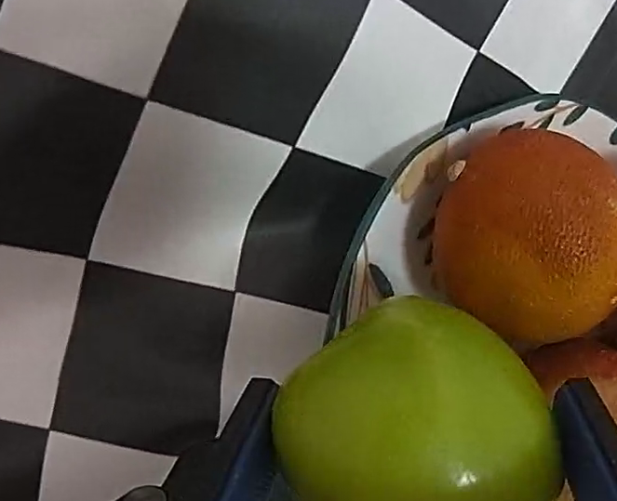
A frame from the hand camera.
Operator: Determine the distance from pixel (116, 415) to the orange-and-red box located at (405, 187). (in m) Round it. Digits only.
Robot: Orange-and-red box not found
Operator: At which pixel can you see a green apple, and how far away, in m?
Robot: (418, 463), 0.09 m
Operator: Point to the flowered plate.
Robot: (385, 203)
